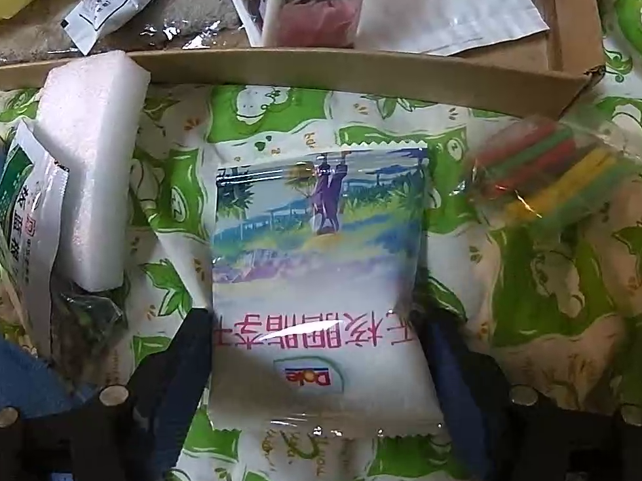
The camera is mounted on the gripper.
lens-to-Dole packet distance = 10.9 cm
the Dole packet grasp width = 5.8 cm
